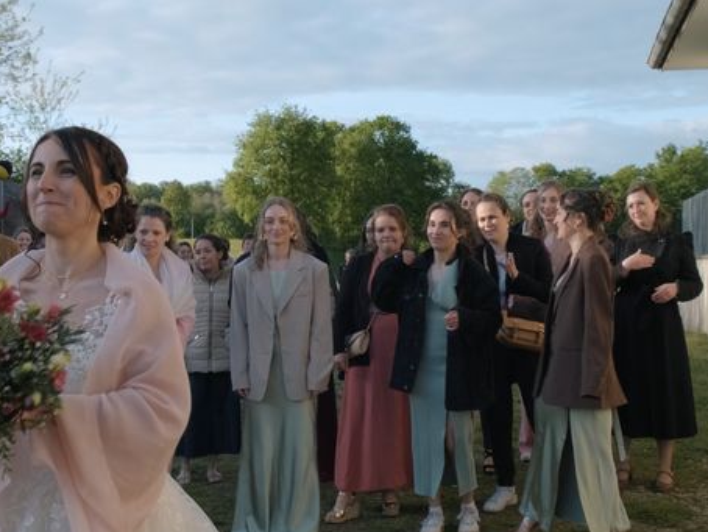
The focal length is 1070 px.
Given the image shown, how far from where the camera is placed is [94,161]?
3056 millimetres

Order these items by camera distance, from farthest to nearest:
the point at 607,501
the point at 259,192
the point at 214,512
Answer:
the point at 259,192 → the point at 214,512 → the point at 607,501

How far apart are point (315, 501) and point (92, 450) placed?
4666 mm

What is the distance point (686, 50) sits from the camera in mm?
18667

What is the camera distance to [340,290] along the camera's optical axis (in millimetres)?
8046

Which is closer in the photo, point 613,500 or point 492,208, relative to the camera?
point 613,500

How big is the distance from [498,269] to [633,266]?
101 cm

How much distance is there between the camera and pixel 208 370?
8.90m

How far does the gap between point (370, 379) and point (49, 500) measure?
4.93m

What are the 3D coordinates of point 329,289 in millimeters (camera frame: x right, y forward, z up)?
(-169, 7407, -163)

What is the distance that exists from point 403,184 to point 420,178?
1.80 metres

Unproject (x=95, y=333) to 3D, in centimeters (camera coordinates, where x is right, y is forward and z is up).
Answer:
(-72, 293, -19)

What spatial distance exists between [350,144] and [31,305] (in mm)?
71276

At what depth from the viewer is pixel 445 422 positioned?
722cm

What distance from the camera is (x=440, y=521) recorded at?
7.16 meters

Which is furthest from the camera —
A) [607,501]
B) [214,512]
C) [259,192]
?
[259,192]

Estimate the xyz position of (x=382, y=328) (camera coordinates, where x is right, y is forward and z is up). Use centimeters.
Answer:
(21, 780, -46)

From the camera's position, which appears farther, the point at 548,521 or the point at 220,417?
the point at 220,417

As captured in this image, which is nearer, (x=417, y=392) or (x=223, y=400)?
(x=417, y=392)

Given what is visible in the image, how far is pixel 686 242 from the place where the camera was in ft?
27.6

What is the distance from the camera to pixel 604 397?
656 centimetres

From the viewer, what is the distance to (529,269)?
8.24 metres

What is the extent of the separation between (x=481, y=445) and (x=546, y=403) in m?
3.97
